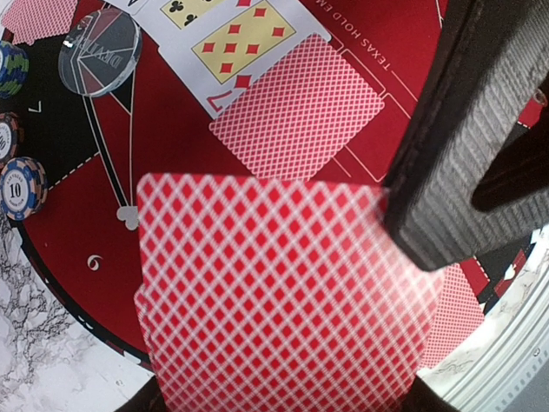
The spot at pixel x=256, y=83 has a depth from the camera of 15.9 cm.
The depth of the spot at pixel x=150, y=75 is 15.6 cm.
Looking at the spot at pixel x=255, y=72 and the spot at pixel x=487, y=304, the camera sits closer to the spot at pixel x=255, y=72.
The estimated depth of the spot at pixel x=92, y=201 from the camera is 16.4 cm.
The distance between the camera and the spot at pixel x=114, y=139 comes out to 16.0 cm.
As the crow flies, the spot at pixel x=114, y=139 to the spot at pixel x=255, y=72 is 9.5 cm.
